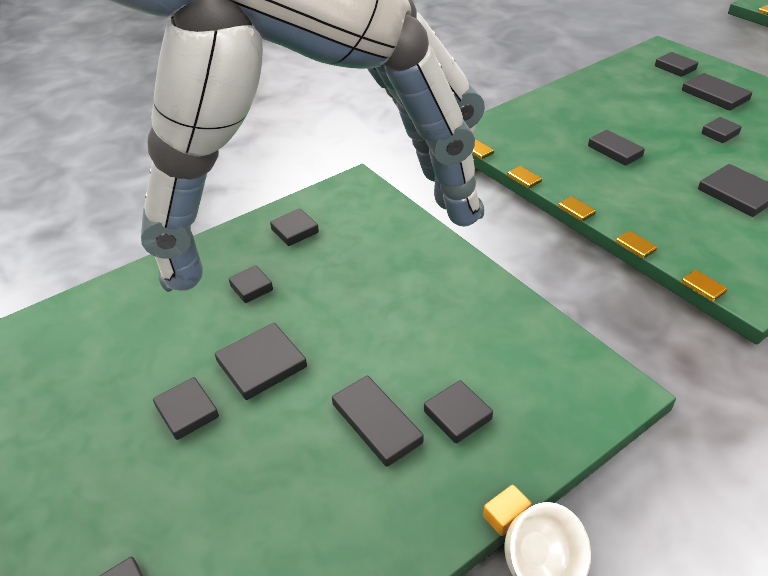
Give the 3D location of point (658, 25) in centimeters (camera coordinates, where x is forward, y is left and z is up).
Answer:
(110.8, -44.6, 42.7)

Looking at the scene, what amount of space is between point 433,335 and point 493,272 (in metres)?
0.102

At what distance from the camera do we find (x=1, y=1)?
50.47 inches

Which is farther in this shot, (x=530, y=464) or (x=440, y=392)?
(x=440, y=392)

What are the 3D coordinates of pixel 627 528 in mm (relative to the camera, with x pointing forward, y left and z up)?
(487, -174, -172)

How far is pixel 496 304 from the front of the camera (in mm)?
629

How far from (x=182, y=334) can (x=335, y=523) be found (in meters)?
0.236

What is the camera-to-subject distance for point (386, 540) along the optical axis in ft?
1.532

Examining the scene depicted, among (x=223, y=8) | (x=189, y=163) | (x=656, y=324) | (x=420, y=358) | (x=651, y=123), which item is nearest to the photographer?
(x=223, y=8)

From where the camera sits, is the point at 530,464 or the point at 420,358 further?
the point at 420,358

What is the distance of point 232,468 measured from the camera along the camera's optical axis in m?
0.512

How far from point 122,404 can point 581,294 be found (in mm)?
428

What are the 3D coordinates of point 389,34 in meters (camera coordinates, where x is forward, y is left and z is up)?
(0.204, -0.002, 0.076)

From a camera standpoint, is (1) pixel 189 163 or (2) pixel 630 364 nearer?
(1) pixel 189 163

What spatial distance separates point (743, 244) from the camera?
0.680m

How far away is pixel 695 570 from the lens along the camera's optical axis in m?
0.463

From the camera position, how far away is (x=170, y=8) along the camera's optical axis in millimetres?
185

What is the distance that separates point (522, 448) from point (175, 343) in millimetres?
313

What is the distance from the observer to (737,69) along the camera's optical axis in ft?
3.117

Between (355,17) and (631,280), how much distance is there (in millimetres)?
544

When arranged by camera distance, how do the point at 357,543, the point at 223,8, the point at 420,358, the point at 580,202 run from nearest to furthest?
the point at 223,8
the point at 357,543
the point at 420,358
the point at 580,202

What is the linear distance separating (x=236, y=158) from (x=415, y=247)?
0.300 m

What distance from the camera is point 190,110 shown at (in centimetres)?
19.9
